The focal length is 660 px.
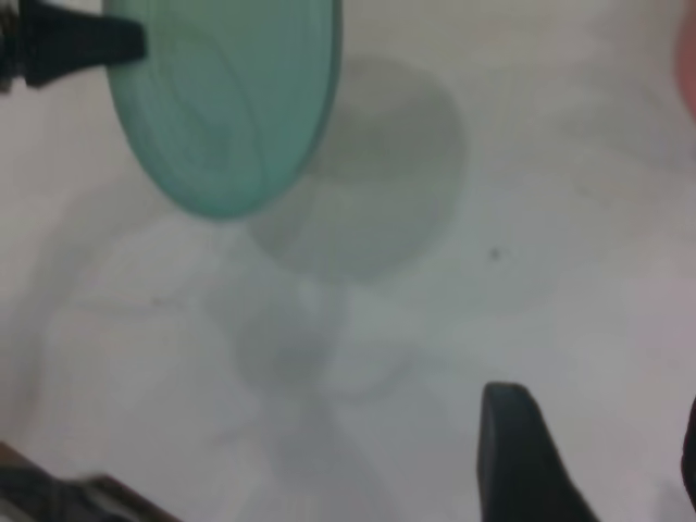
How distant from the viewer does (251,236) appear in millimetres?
549

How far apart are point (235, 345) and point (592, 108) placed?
309 mm

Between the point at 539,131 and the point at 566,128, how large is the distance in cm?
1.7

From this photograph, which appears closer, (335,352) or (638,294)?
(638,294)

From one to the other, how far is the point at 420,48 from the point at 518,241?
0.643ft

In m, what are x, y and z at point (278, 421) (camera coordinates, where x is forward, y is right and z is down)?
(0.472, -0.045, 0.111)

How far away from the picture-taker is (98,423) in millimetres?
554

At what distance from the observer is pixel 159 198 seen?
0.618 metres

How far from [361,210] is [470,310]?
12.3 cm

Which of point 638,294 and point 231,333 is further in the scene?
point 231,333

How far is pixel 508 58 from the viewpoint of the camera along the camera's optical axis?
0.493m

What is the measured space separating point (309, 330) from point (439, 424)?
12.4 cm

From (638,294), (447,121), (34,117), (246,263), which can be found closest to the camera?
(638,294)

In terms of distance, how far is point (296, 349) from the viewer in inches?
19.19

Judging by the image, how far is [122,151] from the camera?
0.670 metres

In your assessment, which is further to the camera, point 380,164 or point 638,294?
point 380,164

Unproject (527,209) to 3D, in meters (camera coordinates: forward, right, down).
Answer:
(0.441, 0.123, -0.038)

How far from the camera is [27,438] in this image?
0.587 m

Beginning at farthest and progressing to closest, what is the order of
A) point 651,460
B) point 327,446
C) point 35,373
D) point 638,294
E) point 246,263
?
1. point 35,373
2. point 246,263
3. point 327,446
4. point 638,294
5. point 651,460

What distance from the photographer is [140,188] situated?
63.7 cm

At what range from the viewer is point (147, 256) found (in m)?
0.599

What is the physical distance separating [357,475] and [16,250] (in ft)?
1.519

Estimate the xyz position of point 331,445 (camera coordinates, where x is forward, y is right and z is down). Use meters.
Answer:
(0.446, -0.007, 0.120)
